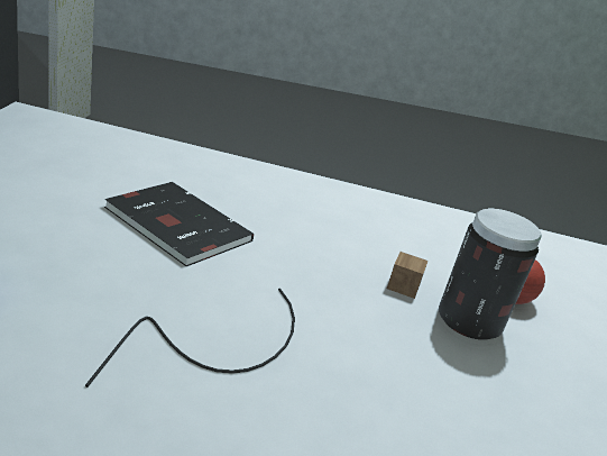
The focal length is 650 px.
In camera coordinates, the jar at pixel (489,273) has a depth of 76 cm.
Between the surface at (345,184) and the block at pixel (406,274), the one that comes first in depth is the block at pixel (406,274).
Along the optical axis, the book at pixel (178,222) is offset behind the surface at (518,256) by 14 cm.
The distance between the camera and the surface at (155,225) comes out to 87 cm.
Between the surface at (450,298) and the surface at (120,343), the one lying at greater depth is the surface at (450,298).
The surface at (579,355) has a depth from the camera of 83 cm.
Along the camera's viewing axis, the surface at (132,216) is 88 cm out.
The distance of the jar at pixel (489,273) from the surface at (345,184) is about 43 cm.
